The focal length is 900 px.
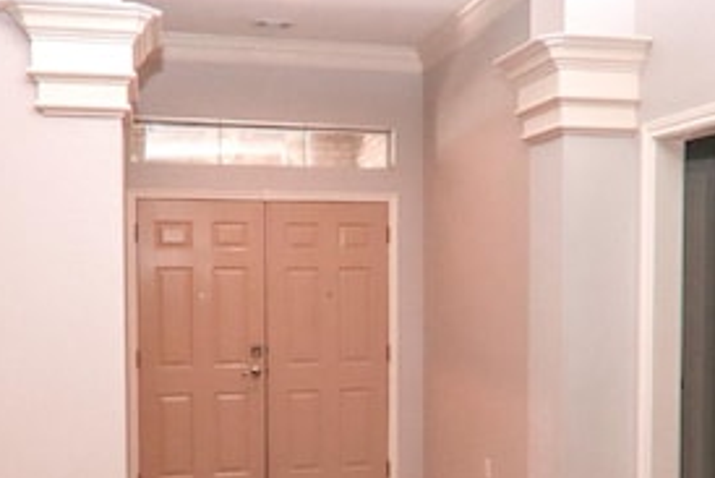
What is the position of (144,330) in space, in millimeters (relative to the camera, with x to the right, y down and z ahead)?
(-1286, 559, 5436)

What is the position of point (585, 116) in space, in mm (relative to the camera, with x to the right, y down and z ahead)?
(783, -415, 3123)

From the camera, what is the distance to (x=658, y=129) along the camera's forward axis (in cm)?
304

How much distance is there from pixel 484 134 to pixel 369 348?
167cm

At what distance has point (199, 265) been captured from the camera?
5532 millimetres

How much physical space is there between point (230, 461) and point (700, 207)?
3131 millimetres

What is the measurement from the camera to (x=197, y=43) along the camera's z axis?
5501 mm

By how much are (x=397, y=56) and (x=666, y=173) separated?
294 centimetres

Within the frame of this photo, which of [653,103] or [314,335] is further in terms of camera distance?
[314,335]

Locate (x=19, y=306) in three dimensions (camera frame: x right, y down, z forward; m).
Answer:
(-1.03, 0.21, 2.75)

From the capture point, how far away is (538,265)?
334 cm

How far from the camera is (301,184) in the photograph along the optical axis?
5662 millimetres

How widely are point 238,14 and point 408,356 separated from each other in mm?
2337

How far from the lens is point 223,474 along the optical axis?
557 centimetres

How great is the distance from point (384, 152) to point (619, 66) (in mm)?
2808

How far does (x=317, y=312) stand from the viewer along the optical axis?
5685 millimetres

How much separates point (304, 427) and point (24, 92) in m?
3.40

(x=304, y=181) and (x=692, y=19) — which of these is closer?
(x=692, y=19)

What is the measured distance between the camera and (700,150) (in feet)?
14.6

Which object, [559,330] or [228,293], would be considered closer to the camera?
[559,330]

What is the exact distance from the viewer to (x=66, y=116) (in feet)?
9.13
